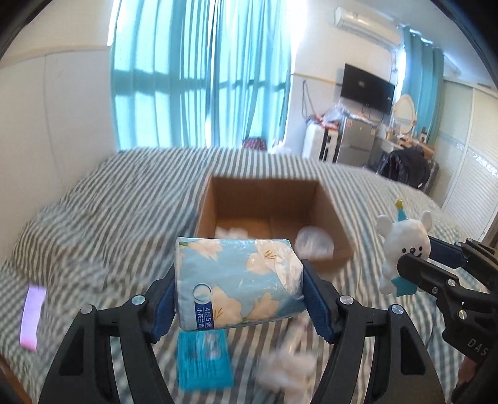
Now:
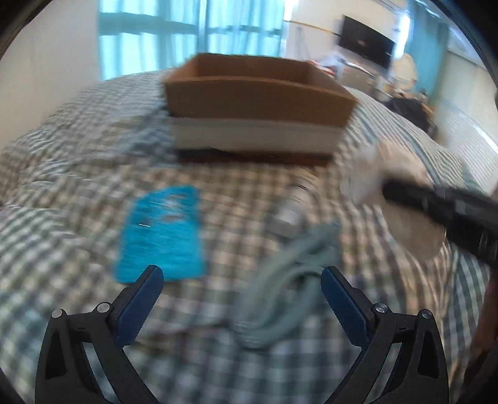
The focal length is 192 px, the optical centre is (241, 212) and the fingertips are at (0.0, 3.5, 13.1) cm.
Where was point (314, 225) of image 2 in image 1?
[305, 349]
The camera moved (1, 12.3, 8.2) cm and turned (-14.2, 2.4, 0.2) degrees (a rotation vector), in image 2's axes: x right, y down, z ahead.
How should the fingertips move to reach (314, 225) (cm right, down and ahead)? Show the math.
Match in image 1: (305, 349)
Lens distortion: too large to triangulate
Depth ≈ 16.9 cm
Right of the camera ≈ 6.7 cm
Down from the camera ≈ 1.2 cm
From the fingertips = (right, down, depth) - fingertips = (6.7, 1.2, 16.9) - (0.0, 3.5, 13.1) = (6.7, -2.3, 3.8) cm
Between the fingers? no
